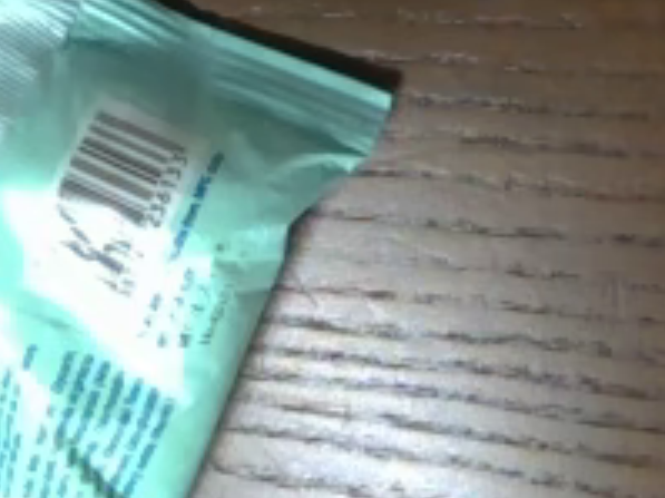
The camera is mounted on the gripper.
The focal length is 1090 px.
The distance from the camera to point <319, 45> is 14.1 cm.
From the viewpoint of this photo, point <486, 61> is 13.7 cm away.
From where the picture was taken, point <81, 198> is about 13.7 cm away.
Point <312, 359> appears at a camera distance of 15.8 cm.
From where the picture was taken, point <576, 245> is about 14.4 cm away.
Relative to the camera, point <172, 21> sits at a depth of 14.2 cm.
The z-distance from the camera to point <302, 168> is 14.2 cm.
